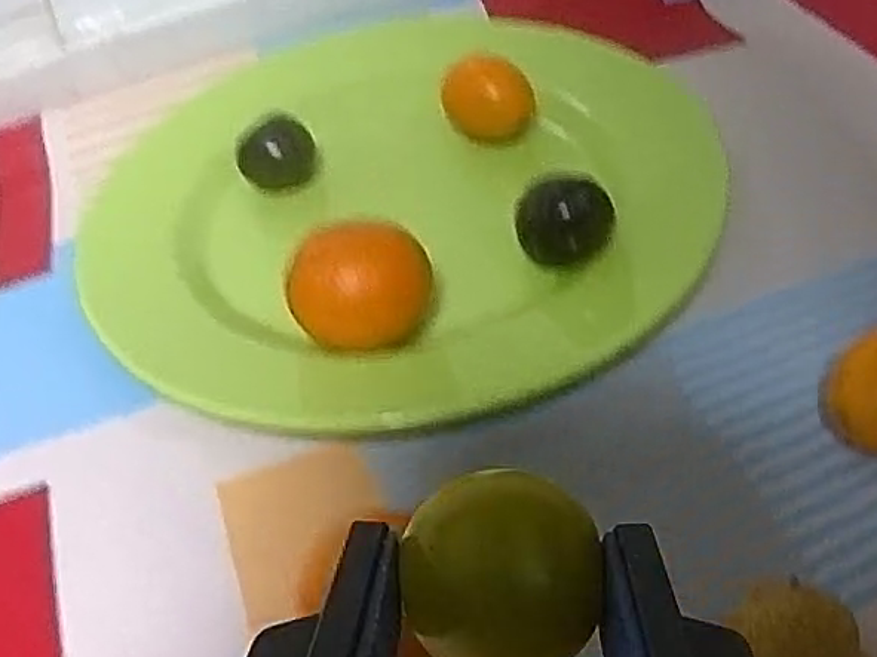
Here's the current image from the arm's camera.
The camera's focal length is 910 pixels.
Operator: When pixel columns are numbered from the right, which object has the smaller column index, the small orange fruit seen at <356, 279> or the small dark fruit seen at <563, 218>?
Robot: the small dark fruit
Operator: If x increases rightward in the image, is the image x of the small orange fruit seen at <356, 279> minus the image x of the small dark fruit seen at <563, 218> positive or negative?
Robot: negative
